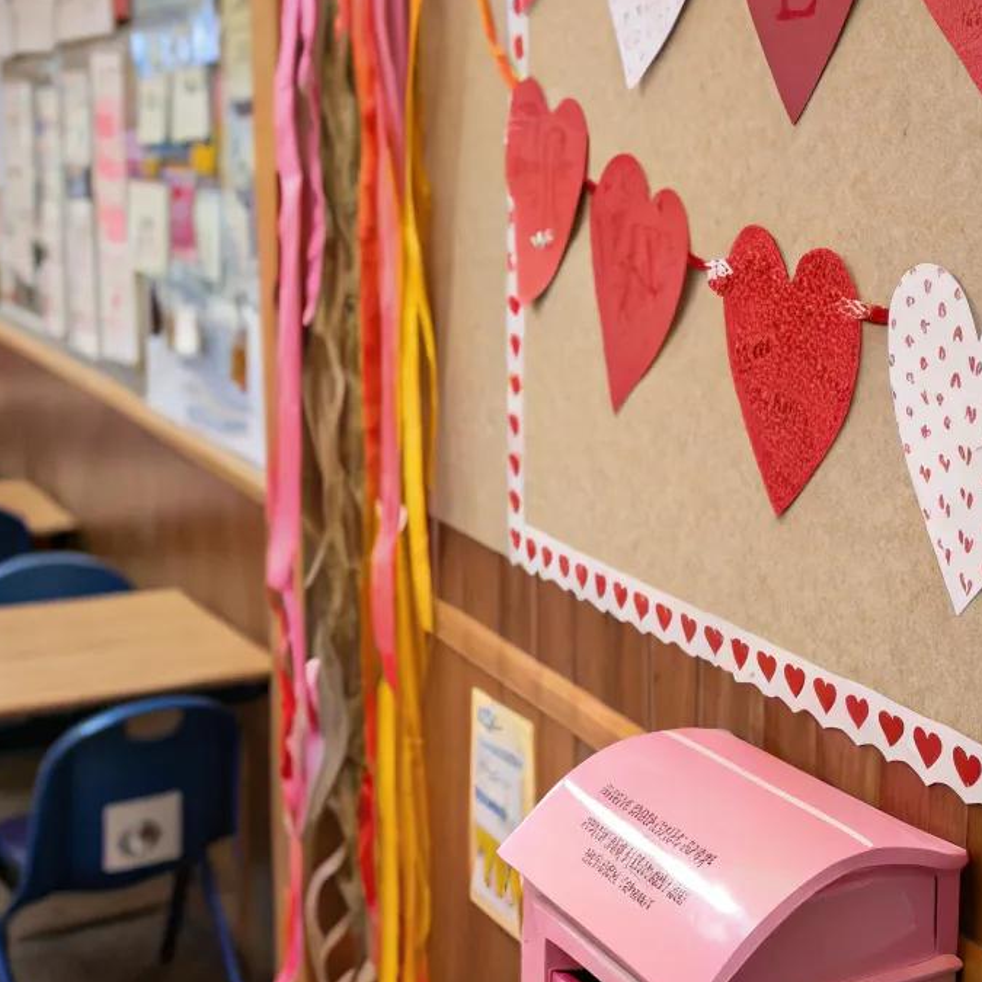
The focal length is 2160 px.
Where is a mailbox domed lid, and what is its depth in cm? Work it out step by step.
Location: (699, 853)
Edges: (511, 861), (962, 853)
Size in pixels = √((962 - 511)² + (861 - 853)²) = 451 px
Actual size ≈ 25.7 cm
Distance from the camera = focal length · actual size / size in pixels = 2160 · 25.7 / 451 = 123.1 cm
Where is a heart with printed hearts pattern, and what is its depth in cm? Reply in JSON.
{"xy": [978, 419], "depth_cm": 113.2}
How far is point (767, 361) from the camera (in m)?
1.294
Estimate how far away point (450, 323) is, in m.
1.719
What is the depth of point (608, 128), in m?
1.451
